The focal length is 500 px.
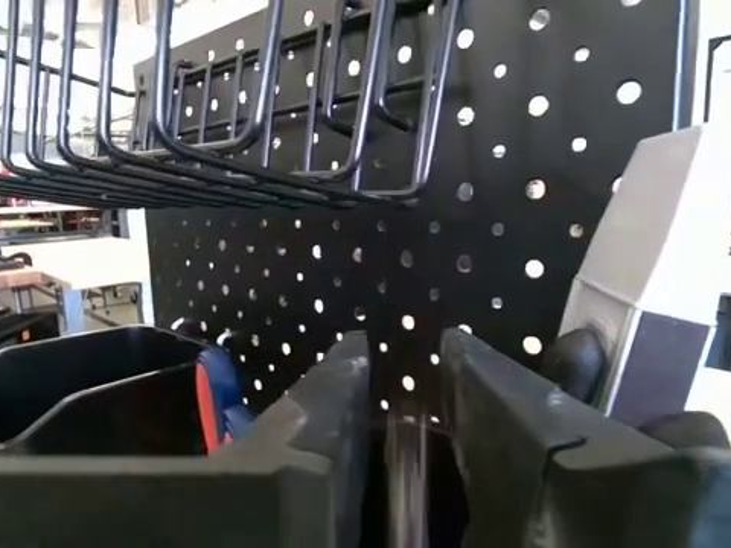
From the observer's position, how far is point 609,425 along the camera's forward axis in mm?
66

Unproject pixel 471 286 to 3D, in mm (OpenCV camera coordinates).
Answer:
(37, 5, 176)

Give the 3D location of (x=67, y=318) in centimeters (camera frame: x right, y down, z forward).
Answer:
(-161.8, 24.4, 263.3)

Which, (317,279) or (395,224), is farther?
(317,279)

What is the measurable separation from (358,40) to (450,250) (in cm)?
9.3

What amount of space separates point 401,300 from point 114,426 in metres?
0.14

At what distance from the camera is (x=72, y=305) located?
2715mm

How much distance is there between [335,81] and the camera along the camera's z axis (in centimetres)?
20.3

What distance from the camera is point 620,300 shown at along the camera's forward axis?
103mm

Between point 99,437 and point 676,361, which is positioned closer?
point 676,361

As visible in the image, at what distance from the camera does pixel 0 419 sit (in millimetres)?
256

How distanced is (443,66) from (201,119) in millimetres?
146

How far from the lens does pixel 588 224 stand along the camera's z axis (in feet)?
0.48

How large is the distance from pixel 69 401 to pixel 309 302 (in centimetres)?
11.0

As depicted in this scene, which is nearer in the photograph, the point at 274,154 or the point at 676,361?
the point at 676,361

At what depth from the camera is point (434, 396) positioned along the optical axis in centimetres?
19.0

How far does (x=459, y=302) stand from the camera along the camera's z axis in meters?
0.18
